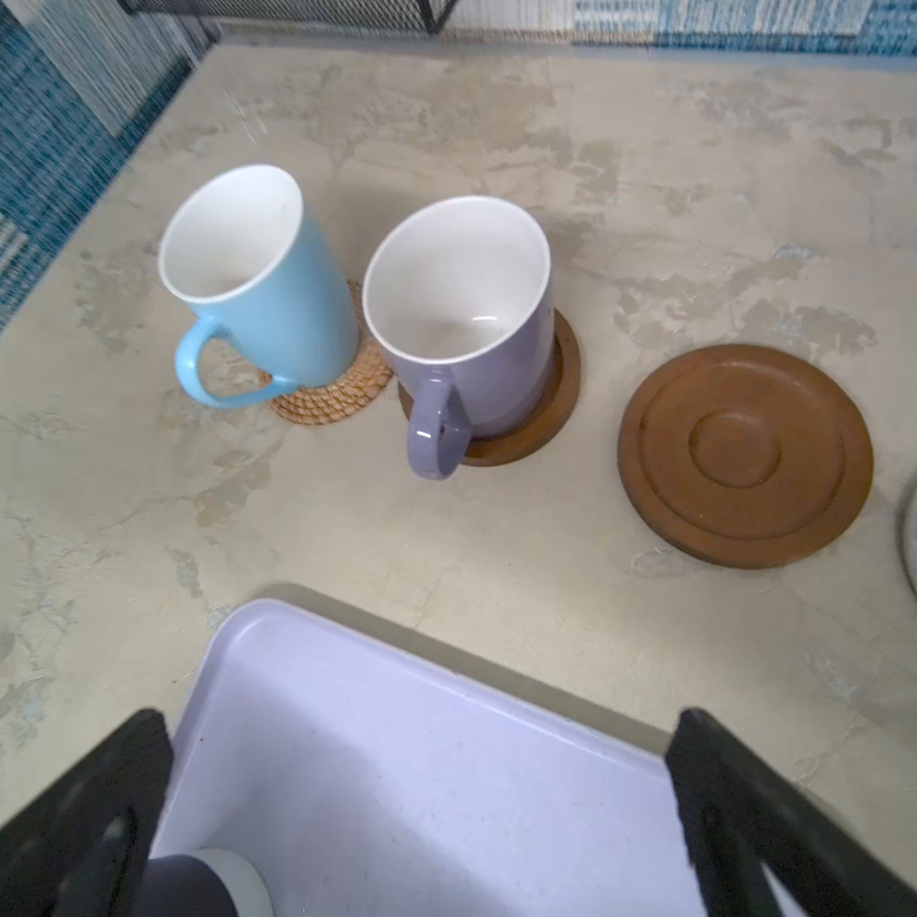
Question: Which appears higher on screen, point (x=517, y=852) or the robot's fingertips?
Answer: In the image, the robot's fingertips appear higher than point (x=517, y=852).

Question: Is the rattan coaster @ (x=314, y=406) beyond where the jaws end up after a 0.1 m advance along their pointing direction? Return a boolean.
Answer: True

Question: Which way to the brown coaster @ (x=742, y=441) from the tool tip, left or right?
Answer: Pretty sure it's right.

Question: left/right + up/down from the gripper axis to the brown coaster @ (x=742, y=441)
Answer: Go 164 mm right and 25 mm down.

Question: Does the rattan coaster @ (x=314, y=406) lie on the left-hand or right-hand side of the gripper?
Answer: That's left.

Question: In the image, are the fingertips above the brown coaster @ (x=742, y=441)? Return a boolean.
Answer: False.

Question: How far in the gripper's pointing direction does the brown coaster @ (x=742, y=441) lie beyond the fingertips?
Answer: I'd say 169 mm.

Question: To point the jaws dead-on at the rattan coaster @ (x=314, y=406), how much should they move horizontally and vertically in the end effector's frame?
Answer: You'd move 66 mm left and 42 mm down.

